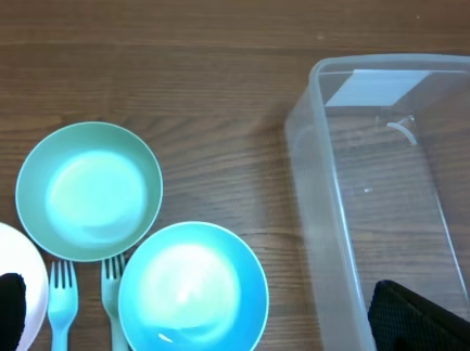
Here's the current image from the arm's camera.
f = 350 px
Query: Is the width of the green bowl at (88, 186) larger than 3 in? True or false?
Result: True
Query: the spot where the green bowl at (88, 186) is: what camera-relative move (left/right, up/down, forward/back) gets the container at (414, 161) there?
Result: Left: 13.7 in, down: 1.0 in, back: 2.2 in
